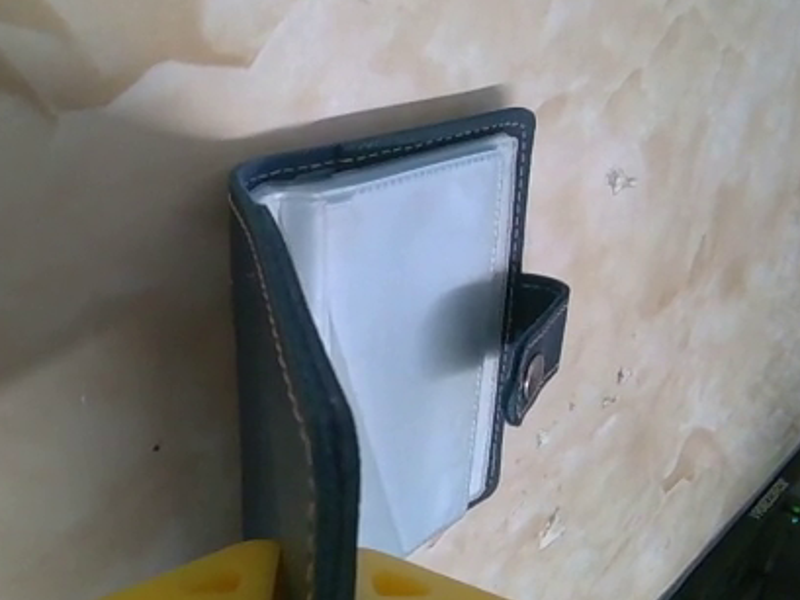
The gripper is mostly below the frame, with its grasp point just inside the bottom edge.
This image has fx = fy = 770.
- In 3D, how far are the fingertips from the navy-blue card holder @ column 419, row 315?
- I estimate 7.3 centimeters.
